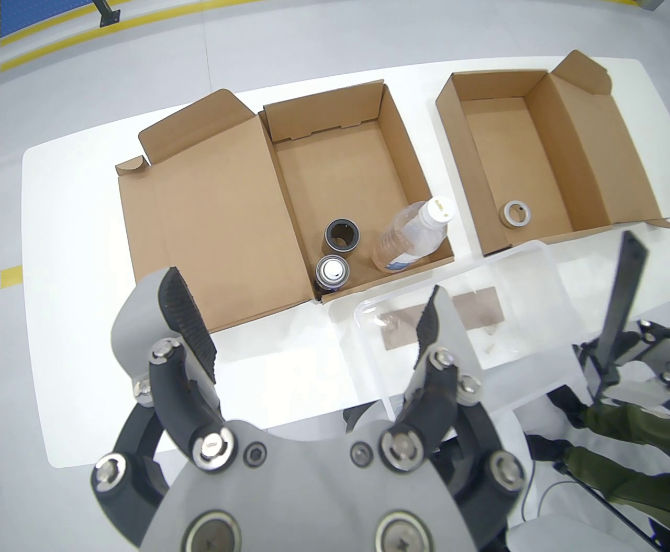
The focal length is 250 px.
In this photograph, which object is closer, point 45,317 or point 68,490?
point 45,317

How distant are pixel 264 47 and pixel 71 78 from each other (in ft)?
3.916

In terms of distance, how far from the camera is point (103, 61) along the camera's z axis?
4.498 ft

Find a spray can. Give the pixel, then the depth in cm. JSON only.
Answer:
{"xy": [331, 272], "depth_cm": 32.0}

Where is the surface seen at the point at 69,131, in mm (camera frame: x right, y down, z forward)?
(-1393, -828, 1284)

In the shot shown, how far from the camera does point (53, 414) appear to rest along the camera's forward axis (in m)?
0.378

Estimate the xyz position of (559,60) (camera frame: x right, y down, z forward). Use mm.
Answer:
(569, -512, 514)

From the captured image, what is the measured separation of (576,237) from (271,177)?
19.78 inches

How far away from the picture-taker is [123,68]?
1365 mm

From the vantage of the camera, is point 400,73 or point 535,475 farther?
point 535,475

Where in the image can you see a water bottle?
(411,234)

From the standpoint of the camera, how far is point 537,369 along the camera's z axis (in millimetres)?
373

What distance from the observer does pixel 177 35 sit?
1412 mm

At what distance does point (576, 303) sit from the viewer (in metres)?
0.432

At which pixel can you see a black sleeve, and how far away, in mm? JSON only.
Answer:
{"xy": [342, 234], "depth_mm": 380}

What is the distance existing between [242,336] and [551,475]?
62.67 inches

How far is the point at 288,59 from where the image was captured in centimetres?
139.0

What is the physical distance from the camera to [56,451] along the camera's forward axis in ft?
1.213

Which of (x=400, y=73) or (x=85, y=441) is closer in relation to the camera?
(x=85, y=441)

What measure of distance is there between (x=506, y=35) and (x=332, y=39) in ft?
3.921
